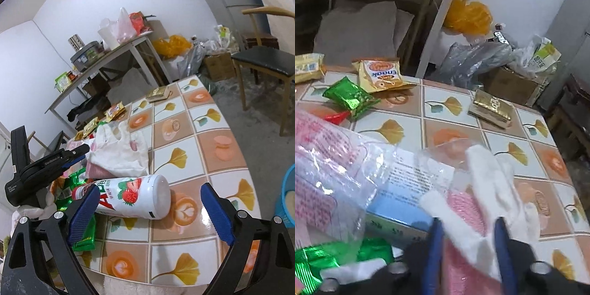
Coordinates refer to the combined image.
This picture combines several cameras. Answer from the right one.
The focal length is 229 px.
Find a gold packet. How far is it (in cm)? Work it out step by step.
Position in the image: (492, 106)
Endpoints: (472, 100), (511, 118)
Size in the image = sqrt((511 - 472)^2 + (118 - 100)^2) = 43 px
Actual size: about 7.5 cm
Depth = focal length * actual size / size in the image = 229 * 7.5 / 43 = 39.9 cm
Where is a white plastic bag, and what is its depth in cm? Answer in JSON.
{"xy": [493, 181], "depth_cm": 16.2}
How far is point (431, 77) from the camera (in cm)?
128.6
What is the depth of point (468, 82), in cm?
109.3
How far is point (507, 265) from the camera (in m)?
0.09
